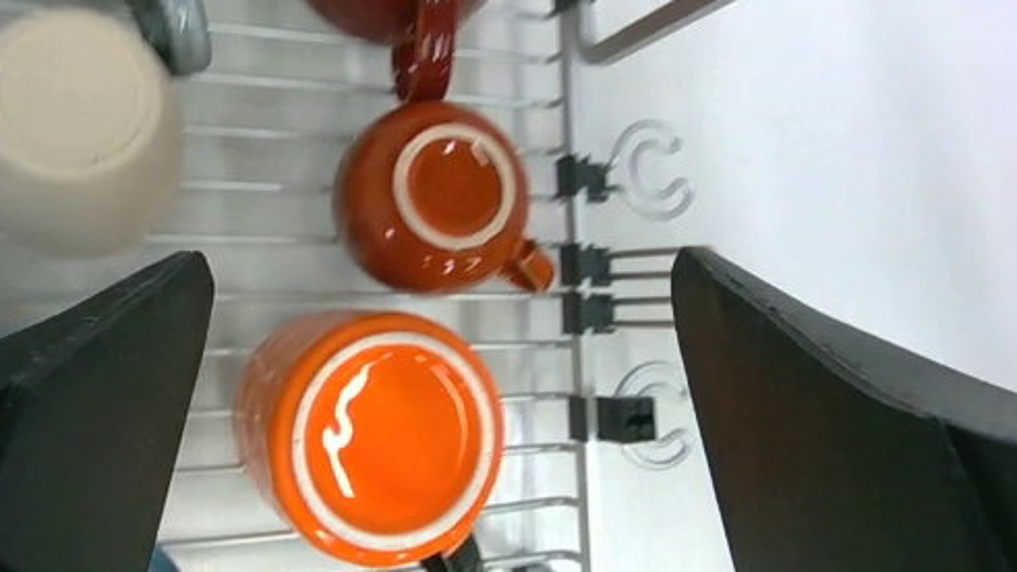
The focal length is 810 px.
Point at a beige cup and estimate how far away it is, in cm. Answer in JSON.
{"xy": [71, 112], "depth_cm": 22.9}
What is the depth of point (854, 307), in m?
0.510
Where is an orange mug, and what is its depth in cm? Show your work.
Pixel: (369, 425)
Endpoints: (344, 558), (389, 313)
Size in the image = sqrt((389 - 344)^2 + (558 - 313)^2) = 249 px
Physical size: about 7.8 cm
Depth = focal length * physical size / size in the image = 810 * 7.8 / 249 = 25.4 cm
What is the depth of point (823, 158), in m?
0.522
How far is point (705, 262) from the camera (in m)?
0.133
